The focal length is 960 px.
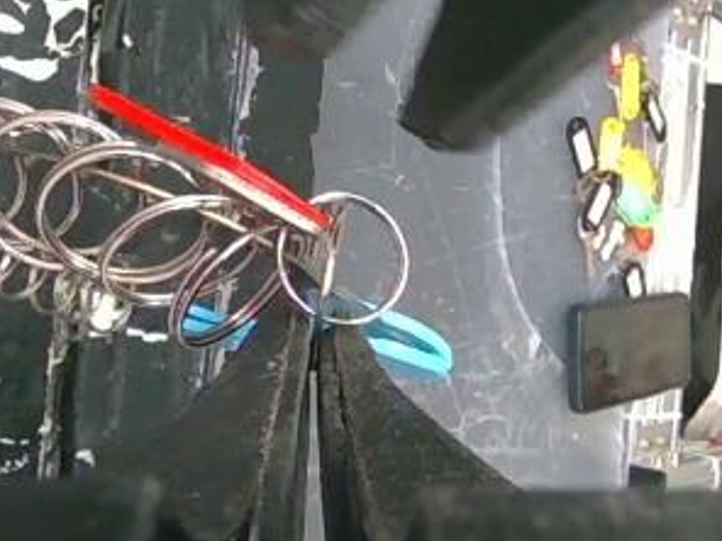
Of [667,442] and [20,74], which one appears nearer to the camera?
[20,74]

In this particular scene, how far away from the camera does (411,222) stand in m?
0.545

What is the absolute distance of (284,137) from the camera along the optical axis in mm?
463

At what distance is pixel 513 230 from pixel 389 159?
135mm

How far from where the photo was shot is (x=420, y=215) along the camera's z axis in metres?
0.553

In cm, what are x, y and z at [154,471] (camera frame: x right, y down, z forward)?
(-1.8, 1.7, 8.2)

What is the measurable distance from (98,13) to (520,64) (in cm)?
29.8

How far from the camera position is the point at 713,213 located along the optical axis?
96.2 centimetres

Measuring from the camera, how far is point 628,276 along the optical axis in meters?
0.741

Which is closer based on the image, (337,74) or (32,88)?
(32,88)

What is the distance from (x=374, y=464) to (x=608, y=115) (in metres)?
0.656

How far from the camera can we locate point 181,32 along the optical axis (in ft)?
1.358

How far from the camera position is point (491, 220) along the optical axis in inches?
23.88

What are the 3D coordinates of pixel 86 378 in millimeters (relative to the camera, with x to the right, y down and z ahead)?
(-113, 44, 394)

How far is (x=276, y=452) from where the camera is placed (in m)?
0.090

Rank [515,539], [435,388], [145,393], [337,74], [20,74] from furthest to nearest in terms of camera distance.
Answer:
[435,388]
[337,74]
[145,393]
[20,74]
[515,539]

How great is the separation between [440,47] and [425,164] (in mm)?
426

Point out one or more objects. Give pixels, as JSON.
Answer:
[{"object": "small metal ring", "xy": [350, 257]}]
